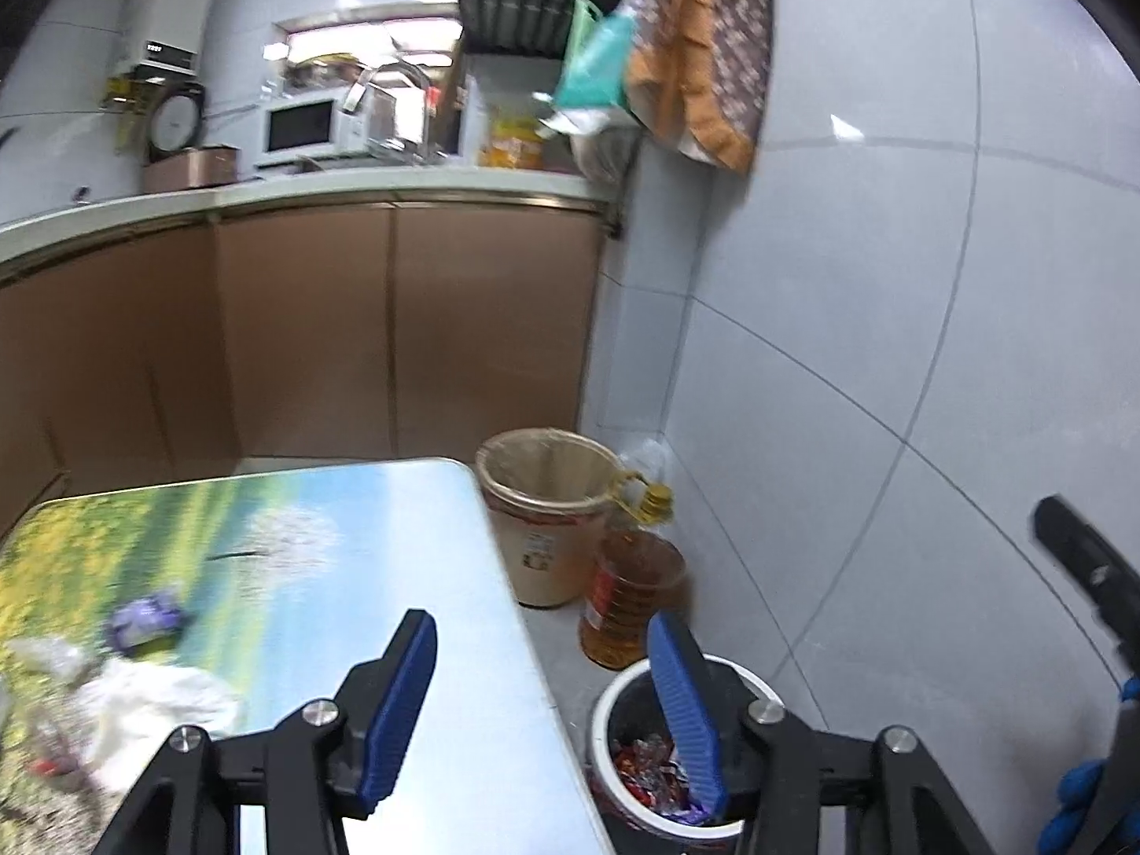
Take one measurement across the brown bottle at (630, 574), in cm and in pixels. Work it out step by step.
Real size ≈ 15.0 cm
Edge pixels: (595, 566), (684, 588)
Size in pixels = √((684 - 595)² + (588 - 566)²) = 92 px
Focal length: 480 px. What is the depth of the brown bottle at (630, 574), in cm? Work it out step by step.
Depth = focal length × real size / size in pixels = 480 × 15.0 / 92 = 78.3 cm
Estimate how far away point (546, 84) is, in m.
1.110
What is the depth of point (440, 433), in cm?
117.1
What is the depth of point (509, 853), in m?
0.202
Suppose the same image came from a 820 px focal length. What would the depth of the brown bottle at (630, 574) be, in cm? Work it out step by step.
Depth = focal length × real size / size in pixels = 820 × 15.0 / 92 = 133.7 cm
